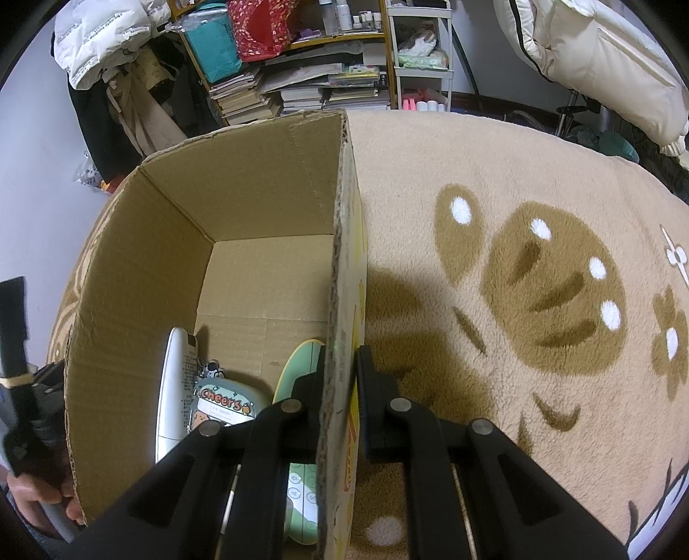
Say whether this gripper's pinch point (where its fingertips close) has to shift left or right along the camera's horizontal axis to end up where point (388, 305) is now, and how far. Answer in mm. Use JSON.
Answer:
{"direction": "right", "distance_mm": 29}

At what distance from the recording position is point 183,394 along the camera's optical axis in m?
0.14

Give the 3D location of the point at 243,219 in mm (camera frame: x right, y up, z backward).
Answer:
(-77, 50, -189)

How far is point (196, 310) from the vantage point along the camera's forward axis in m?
0.20

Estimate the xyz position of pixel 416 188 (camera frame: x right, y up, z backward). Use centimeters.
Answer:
(6.5, 8.8, -22.2)

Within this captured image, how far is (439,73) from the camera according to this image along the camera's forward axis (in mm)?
612

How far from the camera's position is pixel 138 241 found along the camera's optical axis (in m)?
0.14

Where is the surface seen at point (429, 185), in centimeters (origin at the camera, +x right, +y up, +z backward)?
(7.8, 9.1, -22.1)

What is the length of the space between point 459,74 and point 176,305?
1287 mm

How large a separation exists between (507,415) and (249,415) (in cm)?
16.2

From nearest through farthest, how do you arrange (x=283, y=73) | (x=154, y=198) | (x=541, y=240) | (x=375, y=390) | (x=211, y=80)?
(x=375, y=390)
(x=154, y=198)
(x=541, y=240)
(x=211, y=80)
(x=283, y=73)

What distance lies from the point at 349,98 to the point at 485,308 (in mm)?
965

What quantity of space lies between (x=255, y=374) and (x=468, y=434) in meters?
0.15

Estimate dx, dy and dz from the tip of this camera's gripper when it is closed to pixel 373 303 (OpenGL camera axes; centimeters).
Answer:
(1.9, 2.4, -5.2)

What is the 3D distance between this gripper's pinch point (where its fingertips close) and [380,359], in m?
0.04

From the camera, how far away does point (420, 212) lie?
20.9 centimetres

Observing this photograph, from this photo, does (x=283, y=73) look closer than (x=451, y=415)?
No

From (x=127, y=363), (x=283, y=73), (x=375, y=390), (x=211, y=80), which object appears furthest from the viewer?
(x=283, y=73)

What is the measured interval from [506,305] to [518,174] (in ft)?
0.50

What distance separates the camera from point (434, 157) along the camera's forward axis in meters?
0.24

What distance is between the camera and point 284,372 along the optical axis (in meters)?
0.16

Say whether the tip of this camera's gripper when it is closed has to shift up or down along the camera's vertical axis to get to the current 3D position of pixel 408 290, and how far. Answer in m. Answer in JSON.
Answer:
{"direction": "up", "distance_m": 0.033}

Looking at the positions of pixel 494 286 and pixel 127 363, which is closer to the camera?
pixel 127 363

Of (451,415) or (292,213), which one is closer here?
(451,415)

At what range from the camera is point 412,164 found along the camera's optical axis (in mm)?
237

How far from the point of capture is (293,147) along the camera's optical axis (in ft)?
0.41

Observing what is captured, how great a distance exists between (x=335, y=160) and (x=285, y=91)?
0.94m
